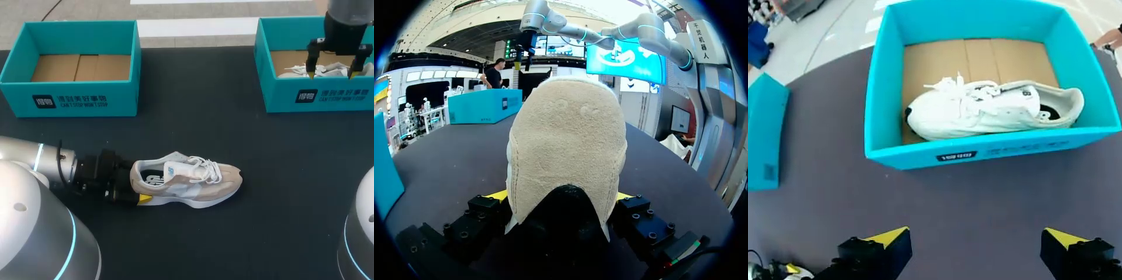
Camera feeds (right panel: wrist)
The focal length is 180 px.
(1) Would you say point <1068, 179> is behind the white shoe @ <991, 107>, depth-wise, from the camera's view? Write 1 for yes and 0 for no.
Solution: 1
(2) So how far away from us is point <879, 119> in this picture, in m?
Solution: 0.245
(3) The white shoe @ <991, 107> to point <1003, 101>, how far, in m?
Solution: 0.021
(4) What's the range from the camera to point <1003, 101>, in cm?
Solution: 24.4
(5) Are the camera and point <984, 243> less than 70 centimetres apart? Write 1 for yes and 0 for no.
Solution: 1
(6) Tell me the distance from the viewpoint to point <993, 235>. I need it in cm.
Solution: 28.5
